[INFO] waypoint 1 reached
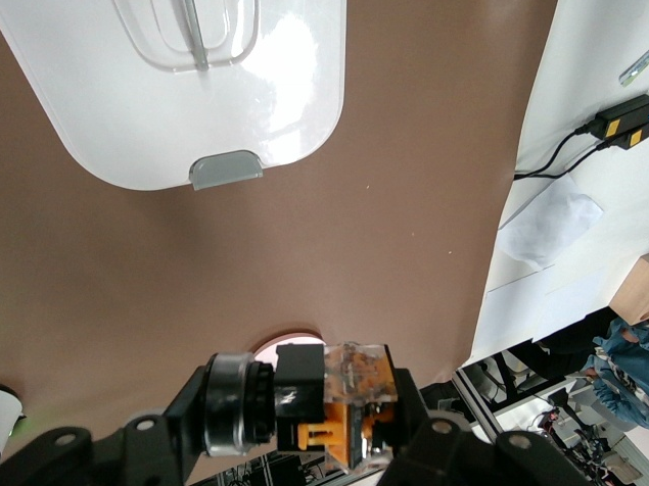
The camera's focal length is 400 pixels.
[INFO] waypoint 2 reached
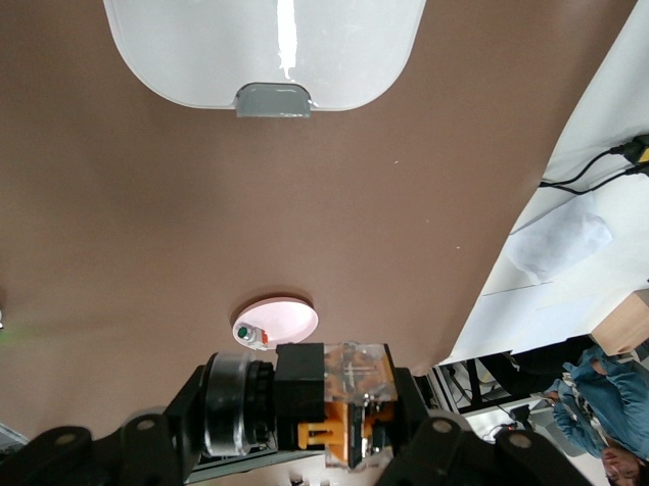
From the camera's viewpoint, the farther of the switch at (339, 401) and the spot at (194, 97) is the spot at (194, 97).
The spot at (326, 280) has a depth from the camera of 31.2 in.
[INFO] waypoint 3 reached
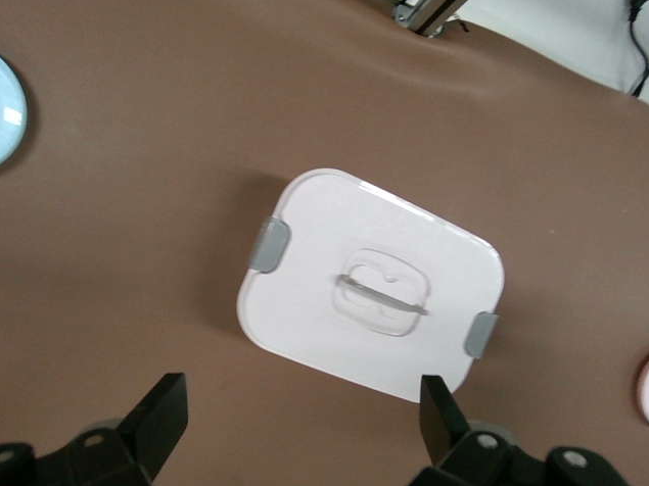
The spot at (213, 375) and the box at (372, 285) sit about 12.0 in from each other.
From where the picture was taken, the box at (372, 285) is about 19.6 in away.
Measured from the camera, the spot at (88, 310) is 22.6 in away.
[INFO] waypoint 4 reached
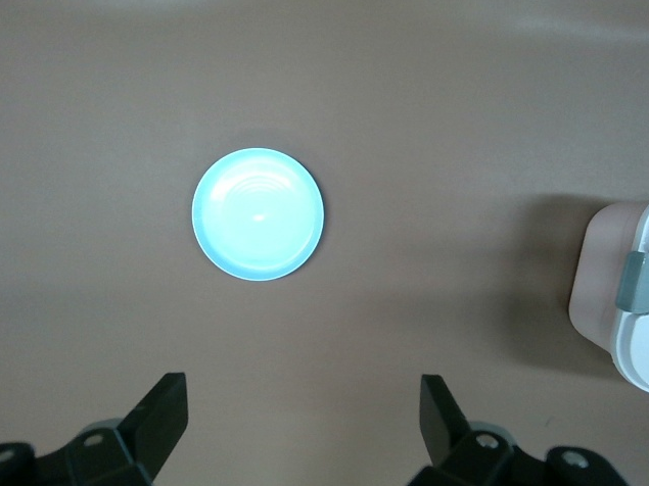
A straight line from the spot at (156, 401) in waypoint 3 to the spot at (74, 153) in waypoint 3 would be 21.8 in long.
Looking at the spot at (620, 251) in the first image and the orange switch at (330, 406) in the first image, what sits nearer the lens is the orange switch at (330, 406) in the first image.
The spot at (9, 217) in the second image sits 21.1 in from the camera.
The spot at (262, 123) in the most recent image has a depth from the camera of 22.0 in.
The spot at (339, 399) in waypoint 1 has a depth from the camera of 4.8 in.
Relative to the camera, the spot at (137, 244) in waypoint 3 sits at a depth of 22.9 in.
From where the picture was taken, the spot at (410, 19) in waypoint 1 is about 19.1 in away.
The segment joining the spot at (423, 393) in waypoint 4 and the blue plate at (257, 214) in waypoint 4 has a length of 17.7 in.
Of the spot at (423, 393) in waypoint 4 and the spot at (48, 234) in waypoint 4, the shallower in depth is the spot at (423, 393) in waypoint 4.
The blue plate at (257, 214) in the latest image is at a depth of 22.3 in.
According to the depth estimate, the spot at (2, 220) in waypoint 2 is 21.0 in from the camera.
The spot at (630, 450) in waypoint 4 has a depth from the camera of 22.9 in.
